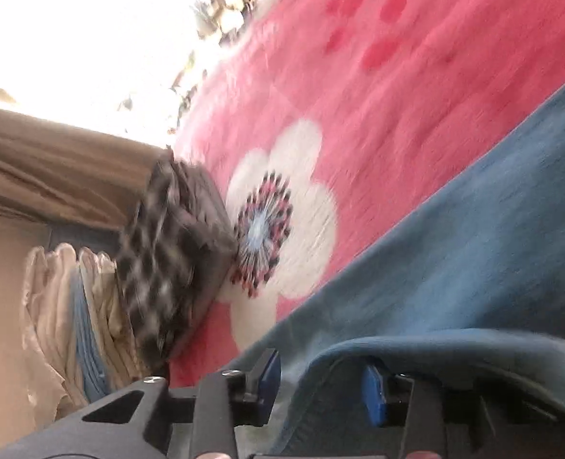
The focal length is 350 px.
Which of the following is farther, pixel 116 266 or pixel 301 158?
pixel 116 266

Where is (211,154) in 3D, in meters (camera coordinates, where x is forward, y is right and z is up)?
(0.557, -0.113, 0.120)

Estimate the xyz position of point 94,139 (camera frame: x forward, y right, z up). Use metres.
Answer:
(1.471, -0.866, 0.430)

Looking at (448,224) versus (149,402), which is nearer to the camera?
(149,402)

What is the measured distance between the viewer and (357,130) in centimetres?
30.1

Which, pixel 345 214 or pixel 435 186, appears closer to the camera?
pixel 435 186

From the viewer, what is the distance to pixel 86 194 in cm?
161.0

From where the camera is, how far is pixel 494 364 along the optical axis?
72 millimetres

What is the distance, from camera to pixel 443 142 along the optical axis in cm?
22.7

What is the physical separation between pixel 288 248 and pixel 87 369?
1.241 ft

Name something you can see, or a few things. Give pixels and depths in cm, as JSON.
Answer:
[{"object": "checked garment", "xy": [168, 250], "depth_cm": 42.2}, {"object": "jeans", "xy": [539, 240], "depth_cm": 13.4}]

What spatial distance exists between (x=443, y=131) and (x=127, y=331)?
53.6 centimetres

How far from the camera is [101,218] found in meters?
1.688

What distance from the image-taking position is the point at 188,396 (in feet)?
0.276

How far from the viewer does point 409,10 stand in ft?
0.946

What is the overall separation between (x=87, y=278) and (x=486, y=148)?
0.603m

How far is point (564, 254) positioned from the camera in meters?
0.116

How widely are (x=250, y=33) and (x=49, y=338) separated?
1.973ft
